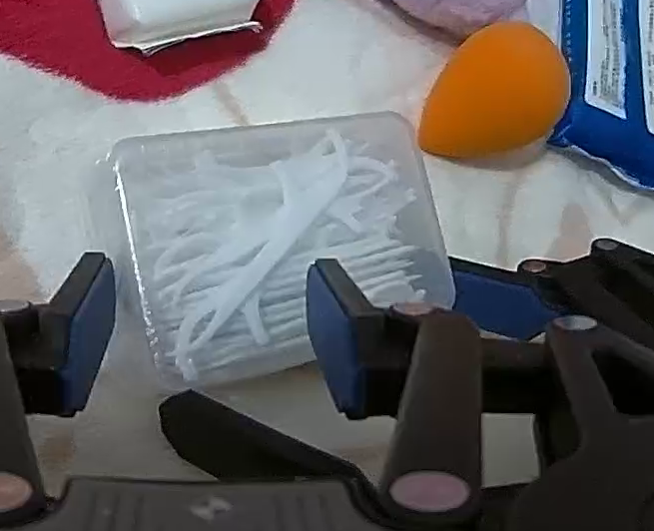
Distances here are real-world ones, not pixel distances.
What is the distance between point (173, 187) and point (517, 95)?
0.393ft

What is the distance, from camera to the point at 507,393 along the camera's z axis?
100mm

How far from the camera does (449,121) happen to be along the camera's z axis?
235 millimetres

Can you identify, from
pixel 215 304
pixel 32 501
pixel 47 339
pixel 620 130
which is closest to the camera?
pixel 32 501

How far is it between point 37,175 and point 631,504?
0.155 meters

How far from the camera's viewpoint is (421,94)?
0.804 feet

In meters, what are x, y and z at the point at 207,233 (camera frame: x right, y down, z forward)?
(-0.026, -0.007, 0.161)

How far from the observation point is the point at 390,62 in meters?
0.241

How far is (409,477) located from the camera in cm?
7.1

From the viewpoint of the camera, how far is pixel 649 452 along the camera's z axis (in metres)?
0.073

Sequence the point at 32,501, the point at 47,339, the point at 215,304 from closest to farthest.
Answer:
the point at 32,501
the point at 47,339
the point at 215,304

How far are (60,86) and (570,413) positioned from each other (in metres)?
0.153

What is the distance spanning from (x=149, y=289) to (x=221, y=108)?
2.88 inches

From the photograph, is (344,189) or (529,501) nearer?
(529,501)

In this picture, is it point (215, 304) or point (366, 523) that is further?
point (215, 304)

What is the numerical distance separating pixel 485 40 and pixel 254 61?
0.245 ft

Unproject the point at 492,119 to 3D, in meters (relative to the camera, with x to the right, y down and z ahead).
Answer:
(0.053, -0.044, 0.230)

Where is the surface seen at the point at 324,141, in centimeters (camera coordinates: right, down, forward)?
(-0.1, -2.9, 17.6)

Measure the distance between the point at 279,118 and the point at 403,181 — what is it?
51 millimetres

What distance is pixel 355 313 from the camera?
4.59 inches

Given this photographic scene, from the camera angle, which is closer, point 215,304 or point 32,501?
point 32,501

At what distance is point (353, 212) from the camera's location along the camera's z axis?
17.7 centimetres

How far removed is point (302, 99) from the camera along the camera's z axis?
22.2 centimetres
